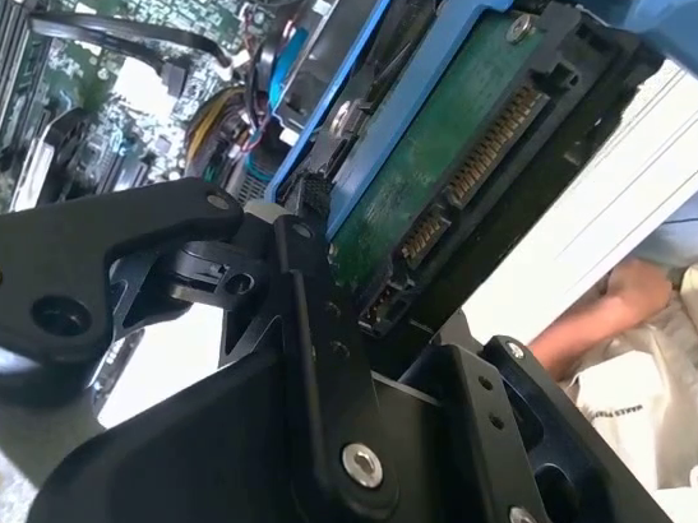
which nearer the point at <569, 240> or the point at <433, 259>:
the point at <433, 259>
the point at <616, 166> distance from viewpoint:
443mm
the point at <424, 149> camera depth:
110mm
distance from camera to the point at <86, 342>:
63mm
